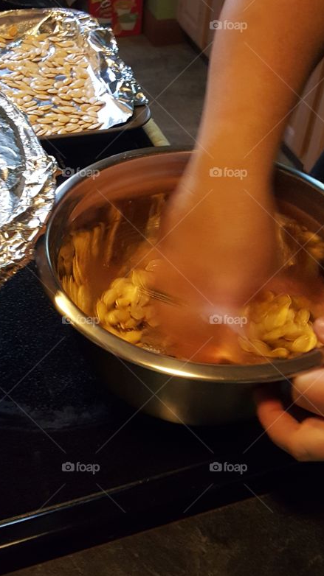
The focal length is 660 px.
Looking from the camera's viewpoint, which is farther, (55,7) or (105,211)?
(55,7)

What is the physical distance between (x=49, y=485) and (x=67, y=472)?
0.02 m

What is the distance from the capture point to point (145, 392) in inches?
21.3

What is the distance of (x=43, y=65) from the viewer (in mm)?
1103

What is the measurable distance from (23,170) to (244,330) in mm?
293

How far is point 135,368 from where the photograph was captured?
1.70 ft

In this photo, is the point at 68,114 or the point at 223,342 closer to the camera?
the point at 223,342

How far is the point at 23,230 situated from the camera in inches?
23.7

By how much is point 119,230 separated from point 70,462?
0.26 meters

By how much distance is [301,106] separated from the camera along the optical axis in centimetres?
192

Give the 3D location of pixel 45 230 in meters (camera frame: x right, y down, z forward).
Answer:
(-0.11, -0.05, 0.61)

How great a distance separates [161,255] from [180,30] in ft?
7.31

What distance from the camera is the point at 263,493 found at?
2.07 feet

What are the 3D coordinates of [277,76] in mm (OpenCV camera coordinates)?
(107, -196, 613)

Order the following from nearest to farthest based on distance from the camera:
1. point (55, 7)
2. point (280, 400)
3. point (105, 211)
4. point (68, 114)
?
point (280, 400), point (105, 211), point (68, 114), point (55, 7)

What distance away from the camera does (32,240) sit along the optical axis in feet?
1.95

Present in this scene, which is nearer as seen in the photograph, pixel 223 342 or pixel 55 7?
pixel 223 342

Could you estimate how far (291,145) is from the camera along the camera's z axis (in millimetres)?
2030

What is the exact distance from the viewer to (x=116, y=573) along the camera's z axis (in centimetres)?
57

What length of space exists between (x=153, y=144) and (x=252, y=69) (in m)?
0.38

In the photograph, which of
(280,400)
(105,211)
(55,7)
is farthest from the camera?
(55,7)

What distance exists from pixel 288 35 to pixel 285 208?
0.57ft

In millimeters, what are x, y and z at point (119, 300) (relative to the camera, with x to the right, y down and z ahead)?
(-42, 12, 637)
